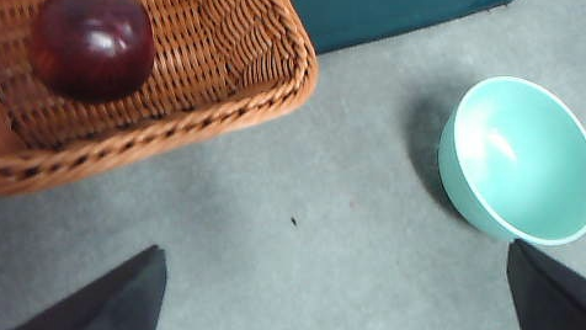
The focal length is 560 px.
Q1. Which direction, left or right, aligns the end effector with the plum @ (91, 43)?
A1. Left, judging by the image.

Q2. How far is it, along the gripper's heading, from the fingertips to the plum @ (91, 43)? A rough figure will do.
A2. Approx. 17 centimeters.

